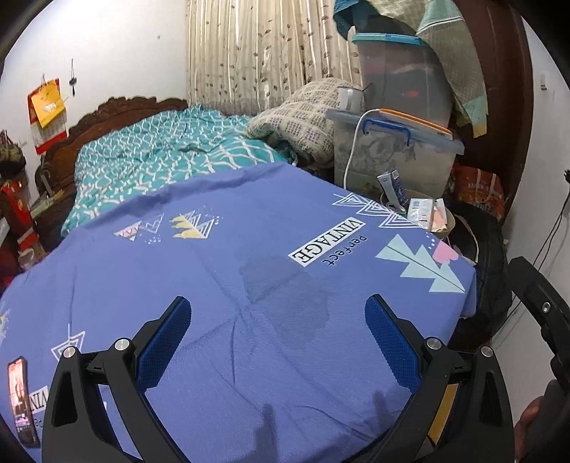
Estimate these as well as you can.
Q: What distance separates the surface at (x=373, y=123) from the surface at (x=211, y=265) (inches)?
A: 22.6 in
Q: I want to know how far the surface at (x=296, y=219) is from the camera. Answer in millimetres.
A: 426 mm
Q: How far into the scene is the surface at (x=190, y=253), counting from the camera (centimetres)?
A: 35.6 cm
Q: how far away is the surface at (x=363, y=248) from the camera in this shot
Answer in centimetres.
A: 34.5 cm
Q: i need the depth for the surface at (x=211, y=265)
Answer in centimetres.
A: 32.9 cm
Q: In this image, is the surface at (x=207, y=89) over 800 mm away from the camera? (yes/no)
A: yes
